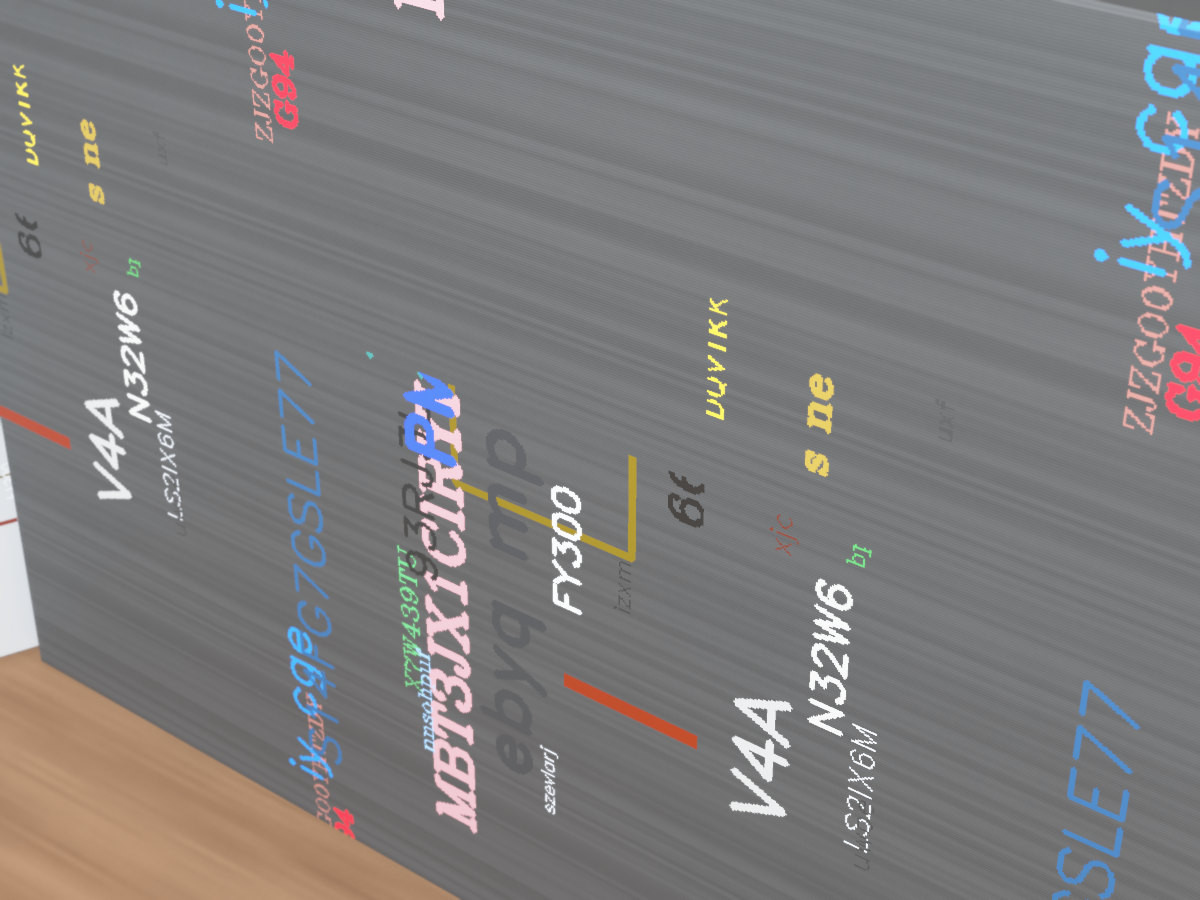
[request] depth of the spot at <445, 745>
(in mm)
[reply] 367 millimetres.
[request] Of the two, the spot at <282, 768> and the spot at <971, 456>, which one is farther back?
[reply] The spot at <282, 768>.
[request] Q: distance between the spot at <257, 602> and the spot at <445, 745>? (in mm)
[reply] 47 millimetres.
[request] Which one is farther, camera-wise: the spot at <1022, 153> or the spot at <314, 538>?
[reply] The spot at <314, 538>.
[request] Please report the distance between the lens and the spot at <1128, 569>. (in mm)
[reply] 260 millimetres.
